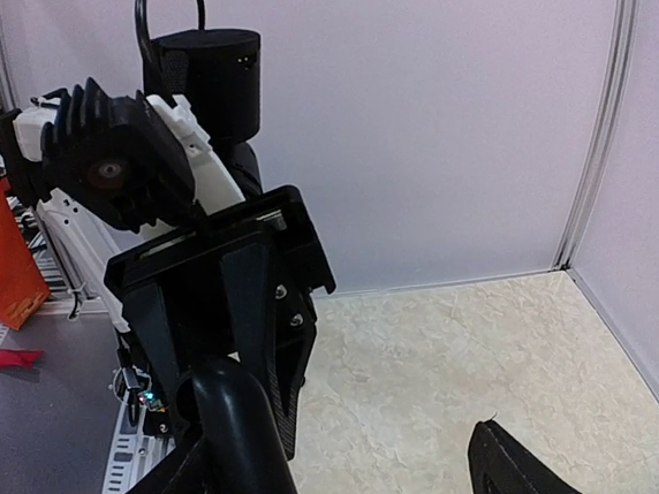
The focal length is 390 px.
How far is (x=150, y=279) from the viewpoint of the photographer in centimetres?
15.0

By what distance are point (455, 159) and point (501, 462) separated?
0.60m

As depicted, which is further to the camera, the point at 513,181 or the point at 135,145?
the point at 513,181

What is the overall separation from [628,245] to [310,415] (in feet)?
2.01

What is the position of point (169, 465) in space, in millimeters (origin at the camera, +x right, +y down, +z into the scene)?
(-35, 47, 71)

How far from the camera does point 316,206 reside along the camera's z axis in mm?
641

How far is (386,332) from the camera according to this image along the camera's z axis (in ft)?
2.03

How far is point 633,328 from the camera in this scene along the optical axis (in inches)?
21.87

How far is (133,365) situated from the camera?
0.44 m

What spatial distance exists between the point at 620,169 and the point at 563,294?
0.26 meters

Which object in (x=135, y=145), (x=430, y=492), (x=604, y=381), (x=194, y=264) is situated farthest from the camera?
(x=604, y=381)

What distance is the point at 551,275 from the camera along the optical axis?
708 mm

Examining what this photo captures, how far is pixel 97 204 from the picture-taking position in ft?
0.37

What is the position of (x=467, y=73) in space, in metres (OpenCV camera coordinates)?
(0.206, -0.263, 0.529)

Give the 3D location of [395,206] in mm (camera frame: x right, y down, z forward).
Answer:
(112, -68, 655)

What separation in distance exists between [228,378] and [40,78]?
0.63m

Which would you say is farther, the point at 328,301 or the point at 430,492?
the point at 328,301

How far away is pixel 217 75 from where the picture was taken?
0.18 metres

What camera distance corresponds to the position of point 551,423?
454 mm

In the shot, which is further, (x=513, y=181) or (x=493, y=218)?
(x=493, y=218)

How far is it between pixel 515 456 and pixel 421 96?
55.8 cm

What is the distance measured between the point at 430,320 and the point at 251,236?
0.54 m

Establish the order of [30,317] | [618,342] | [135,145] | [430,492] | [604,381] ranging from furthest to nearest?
[30,317] → [618,342] → [604,381] → [430,492] → [135,145]
